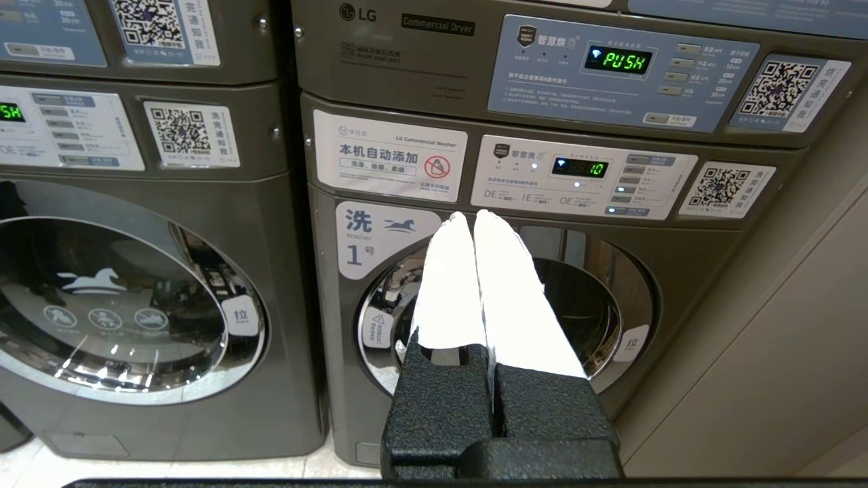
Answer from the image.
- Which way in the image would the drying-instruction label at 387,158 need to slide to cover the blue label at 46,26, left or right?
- Left
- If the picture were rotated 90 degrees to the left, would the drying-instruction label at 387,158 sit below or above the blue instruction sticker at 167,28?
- Above
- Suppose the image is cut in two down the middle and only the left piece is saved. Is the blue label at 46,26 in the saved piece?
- Yes
